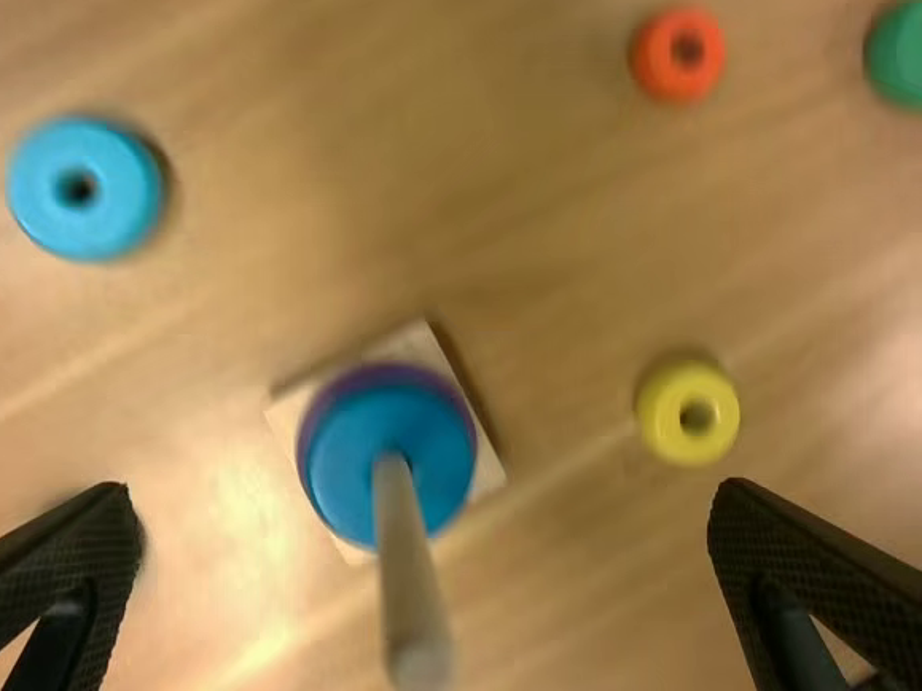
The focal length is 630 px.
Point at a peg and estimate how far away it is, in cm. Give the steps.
Pixel: (403, 566)
Edge pixels: (380, 575), (435, 570)
Span in pixels = √((435 - 380)² + (575 - 570)²) = 55 px
Real span ≈ 1.3 cm
Distance = focal length · real span / span in pixels = 630 · 1.3 / 55 = 14.9 cm
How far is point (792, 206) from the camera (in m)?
0.32
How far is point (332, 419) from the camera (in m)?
0.24
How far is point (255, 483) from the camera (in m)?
0.29
